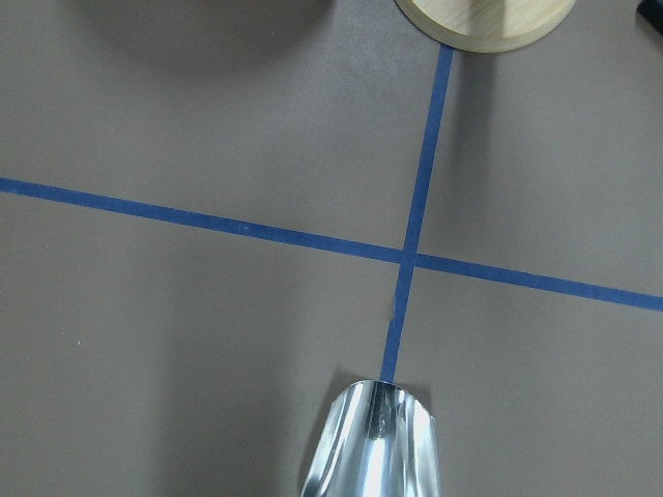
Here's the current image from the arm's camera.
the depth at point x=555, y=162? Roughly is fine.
Depth: 35 centimetres.
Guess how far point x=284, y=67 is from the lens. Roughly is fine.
Maybe 35 centimetres.
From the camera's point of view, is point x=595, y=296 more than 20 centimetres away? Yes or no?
yes
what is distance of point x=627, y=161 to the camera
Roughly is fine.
Approximately 35 centimetres.
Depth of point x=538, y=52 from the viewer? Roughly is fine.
The depth is 35 centimetres.
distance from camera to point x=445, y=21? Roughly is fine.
Looks like 34 centimetres.
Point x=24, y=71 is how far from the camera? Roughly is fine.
It's 35 centimetres away.
